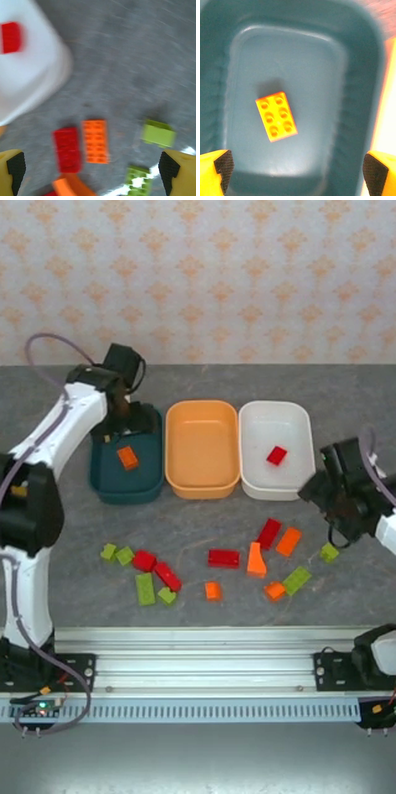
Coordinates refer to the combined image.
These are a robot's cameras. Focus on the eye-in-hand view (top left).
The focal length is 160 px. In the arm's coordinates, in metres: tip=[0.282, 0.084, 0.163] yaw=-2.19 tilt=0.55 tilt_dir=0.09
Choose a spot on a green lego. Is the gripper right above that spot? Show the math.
Green lego: pixel (157, 132)
Spot straight below the gripper: (128, 117)
Error right in the image ≈ 0.038 m
Error up in the image ≈ -0.011 m
Image right, in the arm's axes = (cos(yaw), sin(yaw)) = (cos(-2.19), sin(-2.19)) = (-0.580, -0.814)
Image up, in the arm's axes = (-sin(yaw), cos(yaw)) = (0.814, -0.580)
Move = error right × image right + error up × image up = 0.038 × (-0.580, -0.814) + (-0.011) × (0.814, -0.580) = (-0.031, -0.025) m
Target = tip + move = (0.282, 0.084) + (-0.031, -0.025) = (0.251, 0.059) m
Distance to move = √((-0.031)² + (-0.025)²) = 0.040 m
Lined up (within 0.02 m)? 0.040 ≥ 0.02, so no
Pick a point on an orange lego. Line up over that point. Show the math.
Orange lego: pixel (95, 141)
Spot straight below the gripper: (128, 117)
Error right in the image ≈ -0.043 m
Error up in the image ≈ -0.036 m
Image right, in the arm's axes = (cos(yaw), sin(yaw)) = (cos(-2.19), sin(-2.19)) = (-0.580, -0.814)
Image up, in the arm's axes = (-sin(yaw), cos(yaw)) = (0.814, -0.580)
Move = error right × image right + error up × image up = -0.043 × (-0.580, -0.814) + (-0.036) × (0.814, -0.580) = (-0.004, 0.056) m
Target = tip + move = (0.282, 0.084) + (-0.004, 0.056) = (0.278, 0.140) m
Distance to move = √((-0.004)² + 0.056²) = 0.056 m
Lined up already (within 0.02 m)? 0.056 ≥ 0.02, so no
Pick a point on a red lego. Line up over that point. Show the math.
Red lego: pixel (67, 149)
Spot straight below the gripper: (128, 117)
Error right in the image ≈ -0.084 m
Error up in the image ≈ -0.049 m
Image right, in the arm's axes = (cos(yaw), sin(yaw)) = (cos(-2.19), sin(-2.19)) = (-0.580, -0.814)
Image up, in the arm's axes = (-sin(yaw), cos(yaw)) = (0.814, -0.580)
Move = error right × image right + error up × image up = -0.084 × (-0.580, -0.814) + (-0.049) × (0.814, -0.580) = (0.009, 0.097) m
Target = tip + move = (0.282, 0.084) + (0.009, 0.097) = (0.291, 0.181) m
Distance to move = √(0.009² + 0.097²) = 0.097 m
Lined up already (within 0.02 m)? 0.097 ≥ 0.02, so no
